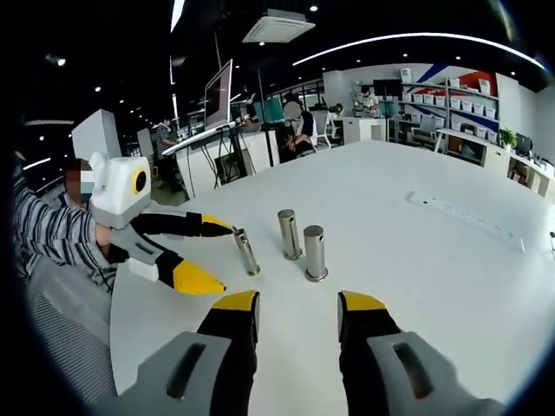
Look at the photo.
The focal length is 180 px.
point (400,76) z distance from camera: 324.6 centimetres.
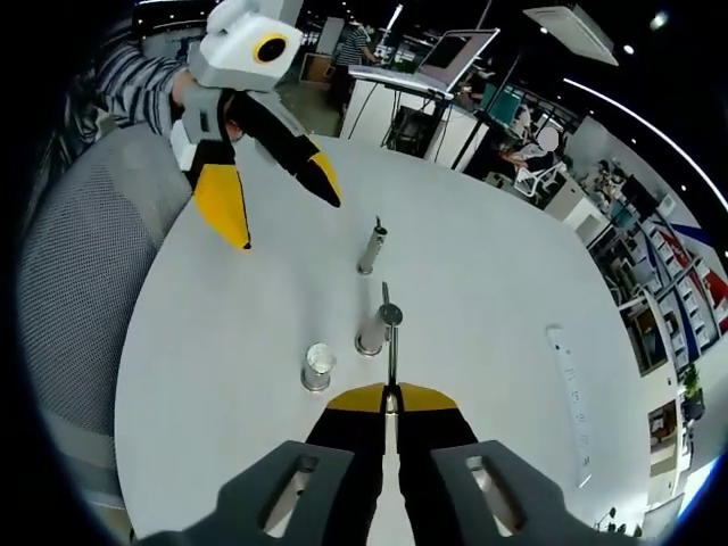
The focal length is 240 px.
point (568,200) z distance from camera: 227.4 centimetres.
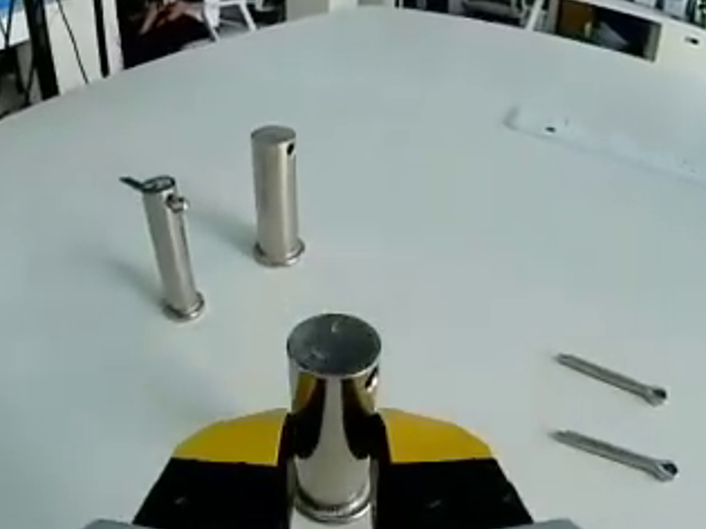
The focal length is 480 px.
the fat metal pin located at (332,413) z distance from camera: 10.4 centimetres.
